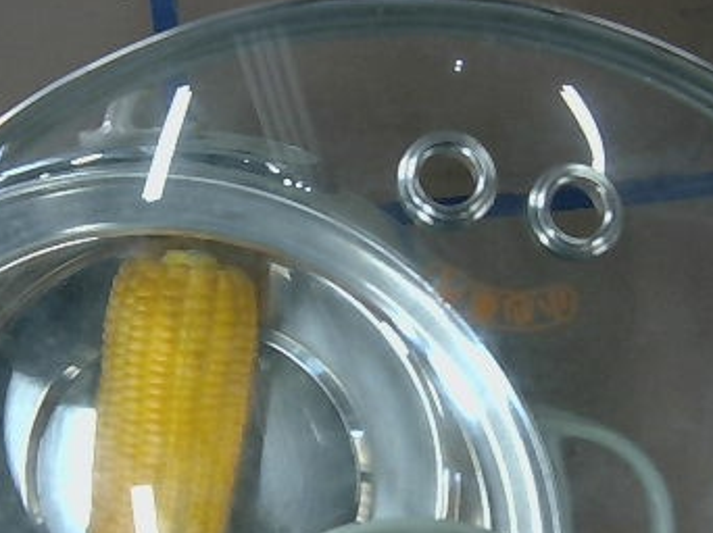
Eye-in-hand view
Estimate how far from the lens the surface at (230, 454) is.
The surface at (230, 454) sits 11.1in from the camera.
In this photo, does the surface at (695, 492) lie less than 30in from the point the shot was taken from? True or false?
True.
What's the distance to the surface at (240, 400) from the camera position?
The distance between the lens and the surface at (240, 400) is 11.4in.
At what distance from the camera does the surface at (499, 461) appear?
Seen from the camera, the surface at (499, 461) lies at a depth of 10.9in.
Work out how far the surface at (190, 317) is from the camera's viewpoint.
The surface at (190, 317) lies at roughly 11.4in from the camera.
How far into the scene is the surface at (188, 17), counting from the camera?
The z-distance from the camera to the surface at (188, 17) is 15.3in.
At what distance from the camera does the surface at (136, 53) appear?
The distance from the camera to the surface at (136, 53) comes out to 6.8in.
